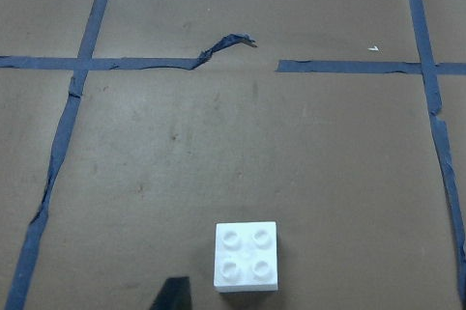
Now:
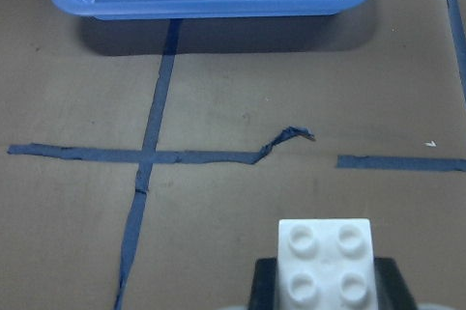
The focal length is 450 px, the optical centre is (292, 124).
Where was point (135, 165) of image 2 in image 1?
[70, 72]
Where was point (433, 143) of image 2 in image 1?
[376, 48]
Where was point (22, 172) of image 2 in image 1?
out of view
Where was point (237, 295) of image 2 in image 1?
[169, 189]
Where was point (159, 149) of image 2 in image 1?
[95, 56]
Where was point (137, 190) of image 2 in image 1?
[71, 95]
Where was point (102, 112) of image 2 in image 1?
[38, 23]
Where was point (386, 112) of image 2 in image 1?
[329, 20]
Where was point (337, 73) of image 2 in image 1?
out of view
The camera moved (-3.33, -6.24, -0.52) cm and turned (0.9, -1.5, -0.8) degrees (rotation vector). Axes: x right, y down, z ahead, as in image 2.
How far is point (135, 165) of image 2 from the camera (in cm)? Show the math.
Match in image 1: (70, 72)
Lens distortion: small
With the camera's turn undone = (70, 72) rotated by (-0.9, 1.5, 0.8) degrees = (86, 77)
Shift in y = 77 − 165 = -88 px
Pixels from centre = 77 − 124 = -47 px
Depth = (focal length × move down − pixels from centre × move ahead) / shift = (450 × (-6.24) − (-47) × (-0.52)) / (-88) = (-2808 − 24.44) / (-88) = -2832.44 / (-88) = 32.2 cm
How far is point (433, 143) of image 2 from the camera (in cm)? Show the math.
Match in image 1: (376, 48)
Lens distortion: small
With the camera's turn undone = (376, 48) rotated by (-0.9, 1.5, 0.8) degrees = (389, 56)
Shift in y = 56 − 143 = -87 px
Pixels from centre = 56 − 124 = -68 px
Depth = (focal length × move down − pixels from centre × move ahead) / shift = (450 × (-6.24) − (-68) × (-0.52)) / (-87) = (-2808 − 35.36) / (-87) = -2843.36 / (-87) = 32.7 cm
